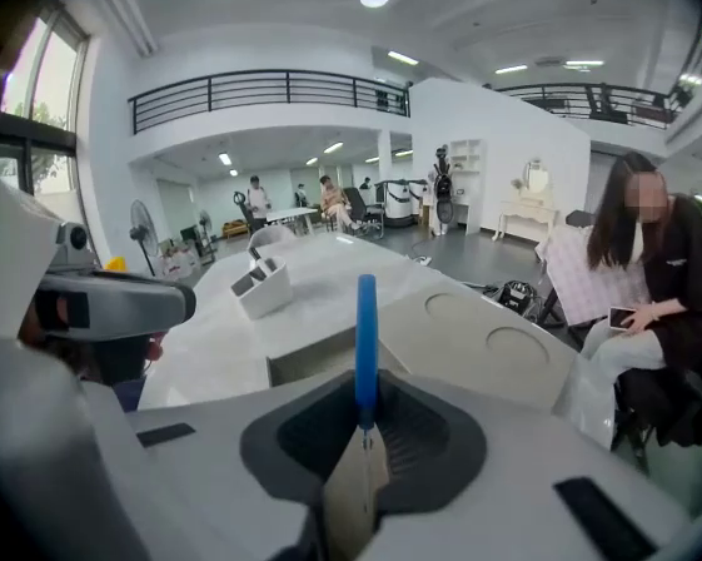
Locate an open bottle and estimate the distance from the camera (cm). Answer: I can't answer that: there isn't an open bottle in the photo.
